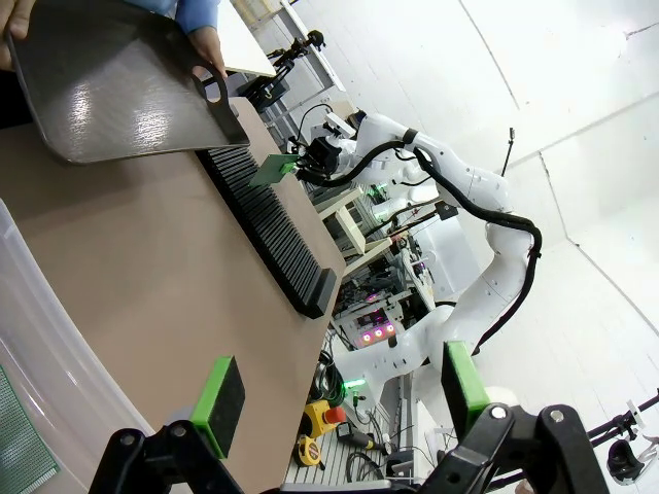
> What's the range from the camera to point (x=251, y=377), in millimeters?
Roughly 532 mm
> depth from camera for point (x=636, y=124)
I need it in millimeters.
Roughly 3450 mm
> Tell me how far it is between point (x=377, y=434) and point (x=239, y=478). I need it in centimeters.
Roughly 79.9 cm
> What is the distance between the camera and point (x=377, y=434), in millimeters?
Roughly 1100 mm
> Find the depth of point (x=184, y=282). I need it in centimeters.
Roughly 49.5 cm
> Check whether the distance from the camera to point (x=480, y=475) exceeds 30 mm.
Yep
